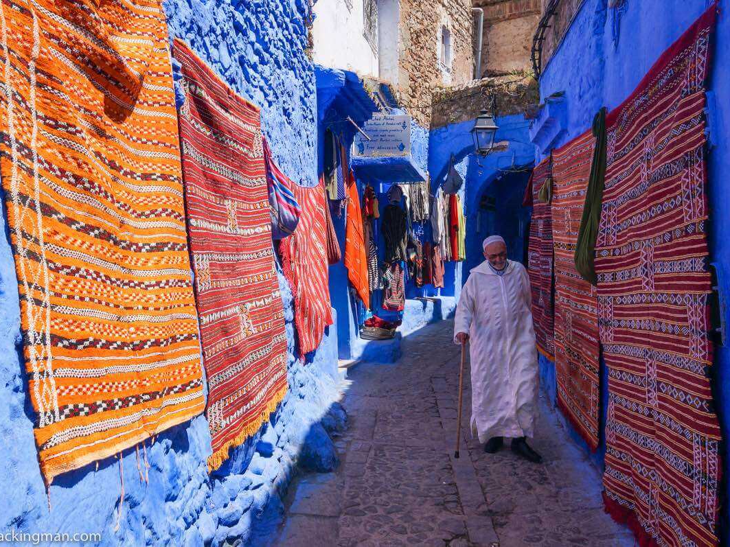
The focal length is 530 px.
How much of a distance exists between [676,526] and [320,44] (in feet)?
24.4

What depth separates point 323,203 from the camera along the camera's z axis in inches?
240

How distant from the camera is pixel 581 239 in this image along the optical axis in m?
3.90

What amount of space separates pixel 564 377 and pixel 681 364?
2613 millimetres

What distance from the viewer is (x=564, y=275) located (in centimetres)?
491

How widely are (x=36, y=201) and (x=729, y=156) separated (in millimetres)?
2450

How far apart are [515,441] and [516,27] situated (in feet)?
59.7

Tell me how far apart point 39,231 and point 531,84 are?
11763 millimetres

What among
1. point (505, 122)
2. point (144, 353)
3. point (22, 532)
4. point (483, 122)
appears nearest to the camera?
point (22, 532)

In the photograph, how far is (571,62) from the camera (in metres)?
5.03

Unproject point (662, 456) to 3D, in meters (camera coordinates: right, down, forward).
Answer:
(1.44, 0.89, 2.60)

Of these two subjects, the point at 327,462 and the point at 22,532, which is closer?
the point at 22,532

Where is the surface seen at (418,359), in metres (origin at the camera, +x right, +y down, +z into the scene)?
(0.88, 1.43, 8.73)

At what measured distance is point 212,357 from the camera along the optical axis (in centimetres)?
257

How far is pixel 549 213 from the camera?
5.80 meters

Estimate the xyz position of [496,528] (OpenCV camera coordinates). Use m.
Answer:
(0.84, 1.63, 3.39)

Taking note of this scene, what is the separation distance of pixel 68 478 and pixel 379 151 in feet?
24.4

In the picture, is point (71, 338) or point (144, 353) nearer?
point (71, 338)

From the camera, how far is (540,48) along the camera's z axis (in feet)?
23.1

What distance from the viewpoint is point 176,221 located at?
2.28 m

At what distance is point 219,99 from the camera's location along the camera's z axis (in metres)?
2.98

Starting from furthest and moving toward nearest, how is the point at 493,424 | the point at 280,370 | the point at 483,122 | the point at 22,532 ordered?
the point at 483,122
the point at 493,424
the point at 280,370
the point at 22,532

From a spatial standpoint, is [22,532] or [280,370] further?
[280,370]
